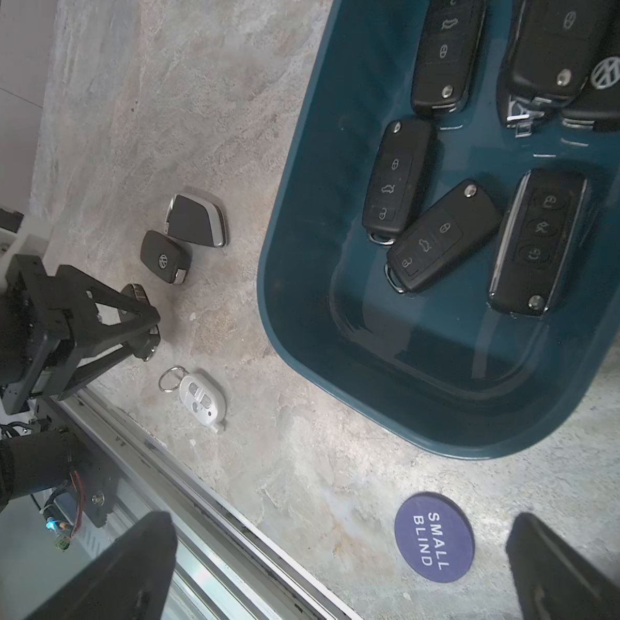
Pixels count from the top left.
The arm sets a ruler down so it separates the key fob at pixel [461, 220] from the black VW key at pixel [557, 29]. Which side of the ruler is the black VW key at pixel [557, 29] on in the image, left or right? right
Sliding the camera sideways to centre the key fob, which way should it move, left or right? right
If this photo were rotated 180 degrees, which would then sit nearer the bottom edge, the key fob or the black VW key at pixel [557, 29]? the black VW key
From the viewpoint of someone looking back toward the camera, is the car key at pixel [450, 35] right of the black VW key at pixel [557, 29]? yes
